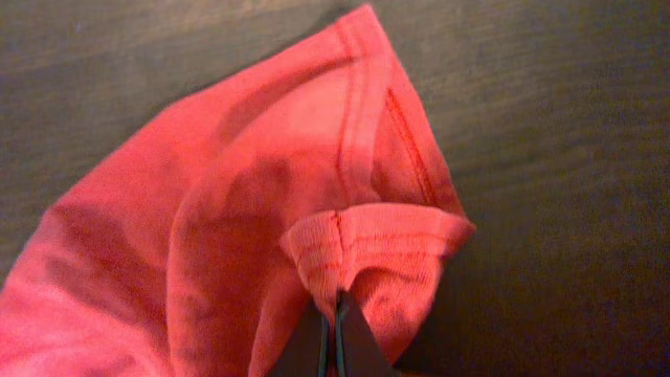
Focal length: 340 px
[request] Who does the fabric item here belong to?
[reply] The photo can't tell me that.
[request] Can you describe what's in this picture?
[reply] A dark gripper is pinching the hemmed edge of a red piece of fabric lying on a dark wood-like surface.
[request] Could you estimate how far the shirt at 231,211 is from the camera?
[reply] 14.3 cm.
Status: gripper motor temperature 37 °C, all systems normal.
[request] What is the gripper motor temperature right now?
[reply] 37 °C
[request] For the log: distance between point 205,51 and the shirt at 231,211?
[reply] 7.5 cm.
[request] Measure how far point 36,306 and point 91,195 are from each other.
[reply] 5.0 cm.
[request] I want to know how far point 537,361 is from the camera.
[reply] 13.7 cm.
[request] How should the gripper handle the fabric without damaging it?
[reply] Pinch it gently and lift slowly.
